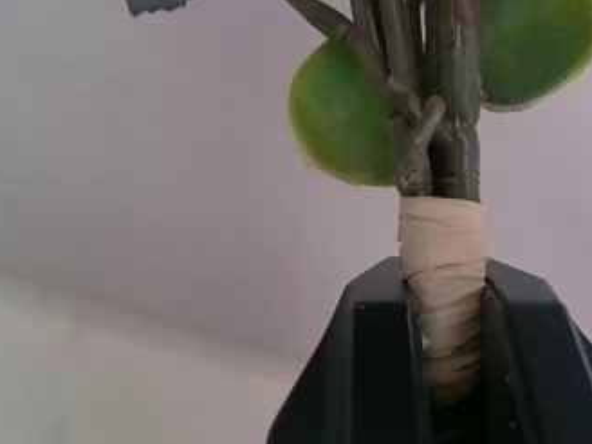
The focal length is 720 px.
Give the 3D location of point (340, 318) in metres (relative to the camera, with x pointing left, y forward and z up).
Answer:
(-0.005, 0.079, -0.011)

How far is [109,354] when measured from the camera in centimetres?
17.7

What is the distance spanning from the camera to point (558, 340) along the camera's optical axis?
0.07 m

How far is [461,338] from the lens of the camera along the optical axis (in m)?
0.08

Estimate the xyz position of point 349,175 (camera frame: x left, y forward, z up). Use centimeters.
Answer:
(-0.8, 10.1, 0.6)

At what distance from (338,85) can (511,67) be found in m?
0.02

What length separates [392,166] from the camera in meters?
0.10

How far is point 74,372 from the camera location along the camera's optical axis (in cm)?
17.1

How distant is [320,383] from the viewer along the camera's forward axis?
7.0cm

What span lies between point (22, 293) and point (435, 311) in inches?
4.94

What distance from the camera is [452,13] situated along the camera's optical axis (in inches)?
3.42

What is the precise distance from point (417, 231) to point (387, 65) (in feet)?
0.08

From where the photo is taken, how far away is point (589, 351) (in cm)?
6.9

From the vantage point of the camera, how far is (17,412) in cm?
16.2

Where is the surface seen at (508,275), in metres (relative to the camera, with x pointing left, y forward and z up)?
(-0.026, 0.085, -0.007)
